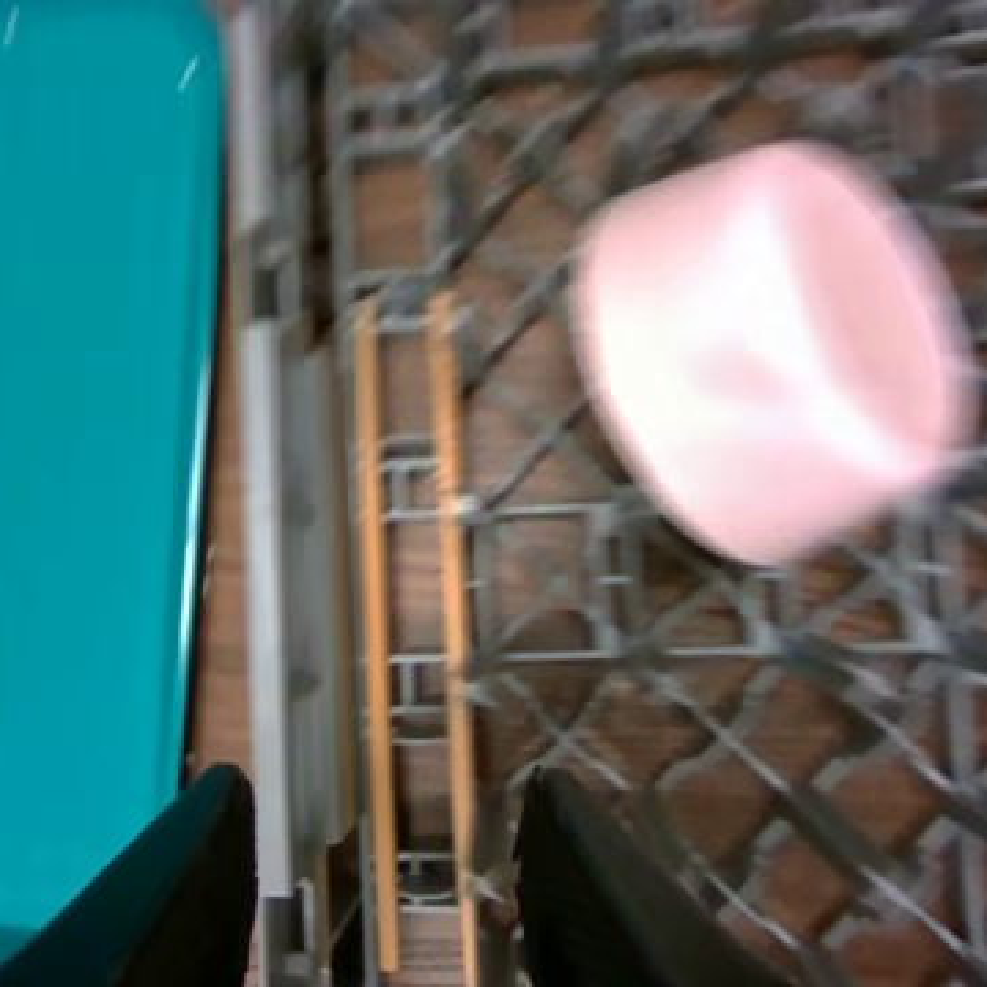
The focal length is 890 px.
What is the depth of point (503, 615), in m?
0.32
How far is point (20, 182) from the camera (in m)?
0.37
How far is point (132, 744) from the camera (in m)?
0.35
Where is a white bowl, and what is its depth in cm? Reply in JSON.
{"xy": [771, 346], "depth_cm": 20.4}
